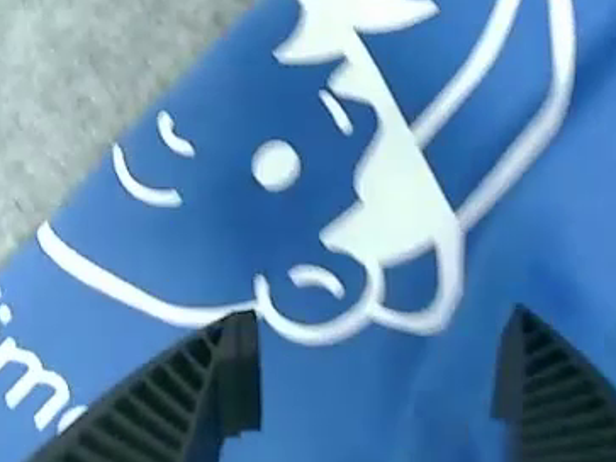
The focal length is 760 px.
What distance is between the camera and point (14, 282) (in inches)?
7.59

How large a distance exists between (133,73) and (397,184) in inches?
2.89

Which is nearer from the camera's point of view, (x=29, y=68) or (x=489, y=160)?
(x=489, y=160)

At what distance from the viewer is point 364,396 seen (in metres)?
0.17

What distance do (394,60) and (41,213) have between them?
9.7 centimetres

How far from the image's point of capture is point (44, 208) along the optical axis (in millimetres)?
197

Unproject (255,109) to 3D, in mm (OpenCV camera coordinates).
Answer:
(-12, -29, 179)

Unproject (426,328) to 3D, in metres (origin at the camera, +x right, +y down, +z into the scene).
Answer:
(0.027, 0.022, 0.172)

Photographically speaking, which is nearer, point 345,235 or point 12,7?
point 345,235

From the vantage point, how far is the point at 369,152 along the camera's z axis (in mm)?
174

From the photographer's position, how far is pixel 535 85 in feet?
0.55

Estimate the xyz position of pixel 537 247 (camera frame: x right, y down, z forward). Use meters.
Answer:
(0.049, 0.003, 0.165)

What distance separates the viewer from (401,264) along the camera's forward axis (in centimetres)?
17.3

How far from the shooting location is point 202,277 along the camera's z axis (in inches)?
7.16

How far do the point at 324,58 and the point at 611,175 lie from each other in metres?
0.07

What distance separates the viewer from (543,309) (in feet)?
0.54

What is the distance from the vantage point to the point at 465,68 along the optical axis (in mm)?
170

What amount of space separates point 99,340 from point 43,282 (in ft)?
0.07

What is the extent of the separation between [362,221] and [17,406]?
0.10m

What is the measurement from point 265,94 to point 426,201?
0.148ft
